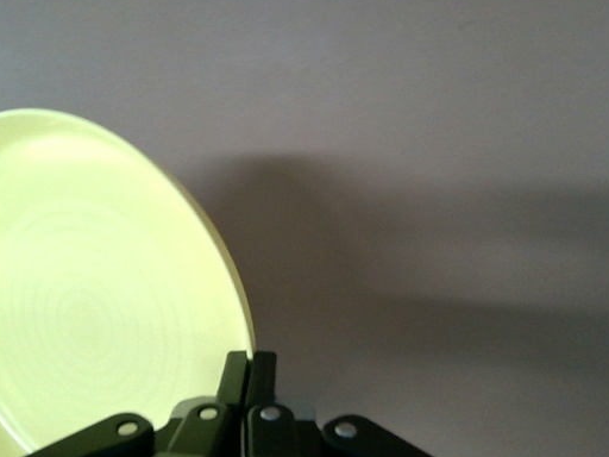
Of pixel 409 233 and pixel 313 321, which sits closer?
pixel 409 233

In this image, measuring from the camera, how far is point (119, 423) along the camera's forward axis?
0.362ft

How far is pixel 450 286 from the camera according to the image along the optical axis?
0.915 ft

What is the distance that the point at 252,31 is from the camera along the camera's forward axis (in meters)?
0.280

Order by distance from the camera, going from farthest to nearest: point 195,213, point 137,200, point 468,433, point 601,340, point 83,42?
point 83,42 > point 468,433 > point 601,340 > point 137,200 > point 195,213

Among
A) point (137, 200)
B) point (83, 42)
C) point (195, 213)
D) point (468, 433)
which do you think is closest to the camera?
point (195, 213)

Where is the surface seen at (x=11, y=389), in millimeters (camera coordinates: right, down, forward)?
(-143, 79, 219)

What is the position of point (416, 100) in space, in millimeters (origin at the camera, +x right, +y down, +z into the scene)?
(64, -73, 262)

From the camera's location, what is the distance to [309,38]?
27.1cm

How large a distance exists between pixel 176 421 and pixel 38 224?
4.74 inches

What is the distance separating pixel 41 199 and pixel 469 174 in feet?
0.715

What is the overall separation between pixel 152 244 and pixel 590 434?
268 millimetres

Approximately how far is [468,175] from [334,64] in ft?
0.329

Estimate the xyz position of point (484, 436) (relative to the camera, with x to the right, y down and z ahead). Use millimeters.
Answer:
(111, 128, 292)

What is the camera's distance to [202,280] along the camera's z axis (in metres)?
0.176

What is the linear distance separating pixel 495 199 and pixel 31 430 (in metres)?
0.269

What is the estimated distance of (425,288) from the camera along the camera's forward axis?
28.3cm

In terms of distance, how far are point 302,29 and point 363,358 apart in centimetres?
21.1

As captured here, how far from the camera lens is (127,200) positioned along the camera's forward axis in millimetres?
176

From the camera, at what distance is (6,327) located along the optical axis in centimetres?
21.3

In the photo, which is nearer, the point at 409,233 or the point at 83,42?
the point at 409,233

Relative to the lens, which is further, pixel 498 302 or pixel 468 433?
pixel 468 433

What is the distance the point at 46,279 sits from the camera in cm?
20.0
